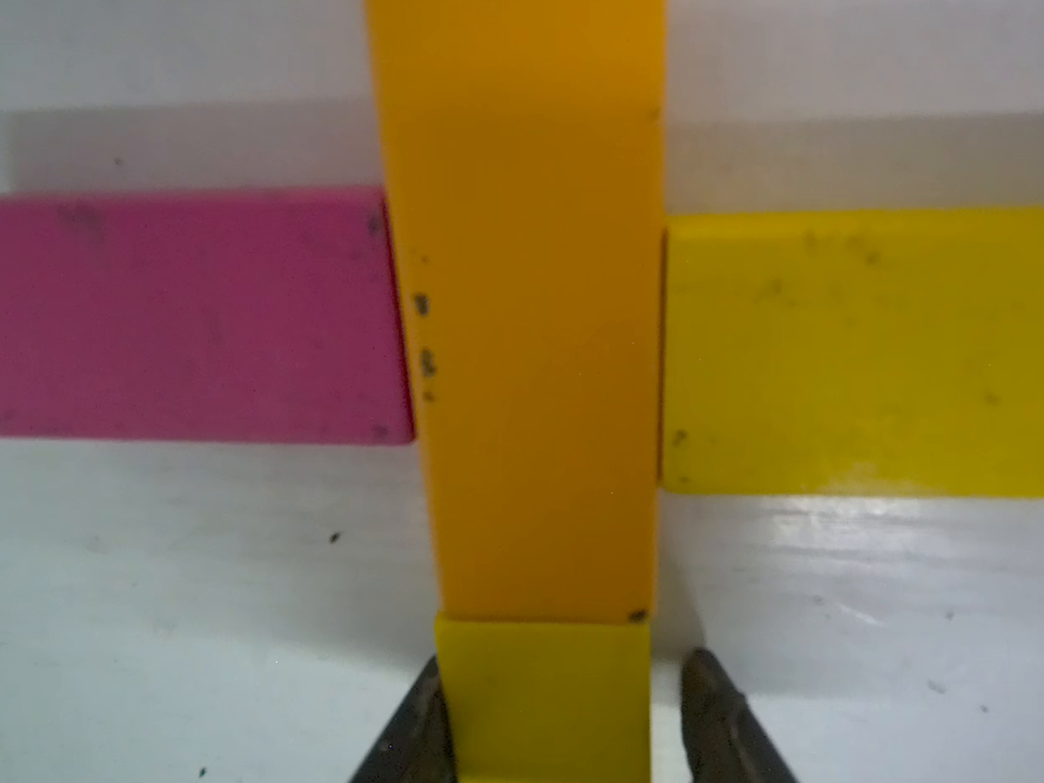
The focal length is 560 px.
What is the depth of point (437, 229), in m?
0.061
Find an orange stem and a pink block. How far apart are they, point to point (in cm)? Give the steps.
Orange stem: at (519, 258), depth ≈ 6.1 cm
Pink block: at (152, 315), depth ≈ 6.7 cm
Offset in the image plane ≈ 4.4 cm
Depth offset = 6.7 − 6.1 = 0.6 cm
Total distance = √(offset in the image plane² + depth offset²) = √(4.4² + 0.6²) = 4.4 cm
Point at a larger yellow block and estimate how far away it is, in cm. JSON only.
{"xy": [961, 354], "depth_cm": 6.1}
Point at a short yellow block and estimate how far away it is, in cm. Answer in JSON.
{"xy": [545, 712], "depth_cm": 8.0}
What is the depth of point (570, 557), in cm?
7.2
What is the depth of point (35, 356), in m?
0.070
